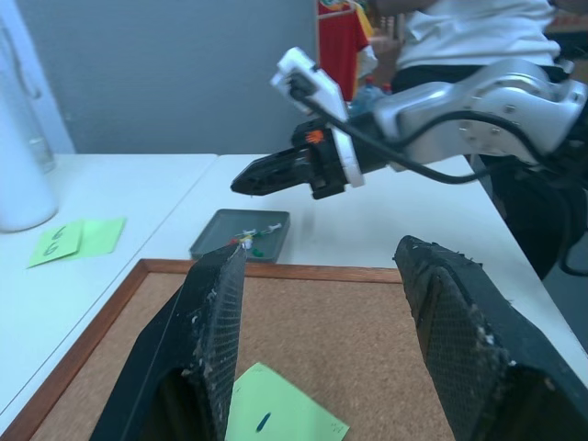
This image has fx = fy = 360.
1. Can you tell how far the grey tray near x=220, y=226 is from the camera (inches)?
Close to 16.5 inches.
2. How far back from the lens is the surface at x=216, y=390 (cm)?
The surface at x=216, y=390 sits about 6.6 centimeters away.
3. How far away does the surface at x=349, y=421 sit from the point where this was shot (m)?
It's about 0.209 meters away.
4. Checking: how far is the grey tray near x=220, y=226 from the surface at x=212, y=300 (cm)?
I get 35.6 centimeters.
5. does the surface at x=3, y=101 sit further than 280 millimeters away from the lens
Yes
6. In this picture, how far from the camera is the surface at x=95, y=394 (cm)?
Roughly 23.5 centimeters from the viewpoint.
